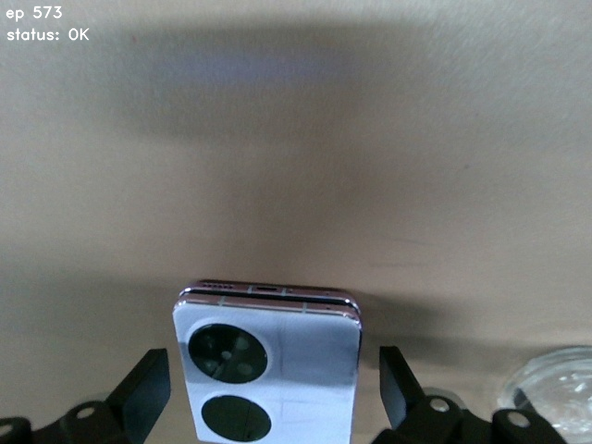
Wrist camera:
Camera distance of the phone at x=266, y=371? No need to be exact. 6in
